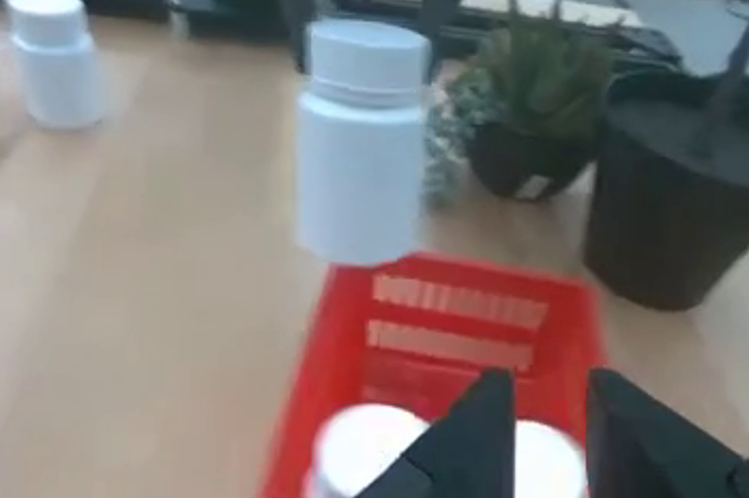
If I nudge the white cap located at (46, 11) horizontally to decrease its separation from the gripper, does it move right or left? right
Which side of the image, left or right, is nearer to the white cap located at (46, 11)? left
